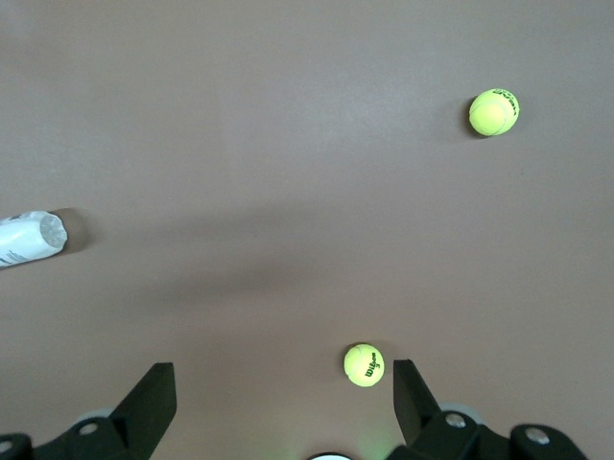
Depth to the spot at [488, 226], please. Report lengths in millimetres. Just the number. 611
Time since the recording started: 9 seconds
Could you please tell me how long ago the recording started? The recording started 9 seconds ago.
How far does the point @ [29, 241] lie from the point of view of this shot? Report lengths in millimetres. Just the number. 555
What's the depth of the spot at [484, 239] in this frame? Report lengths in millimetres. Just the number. 615
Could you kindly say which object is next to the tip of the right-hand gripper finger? A yellow-green tennis ball is next to the tip of the right-hand finger.
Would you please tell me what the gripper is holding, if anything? Nothing that can be seen.
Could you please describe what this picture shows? Two yellow-green tennis balls and a white cylindrical object lie on a plain greyish-brown surface, with two black gripper fingers at the bottom edge.
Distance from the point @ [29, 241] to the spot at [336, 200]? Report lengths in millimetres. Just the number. 473
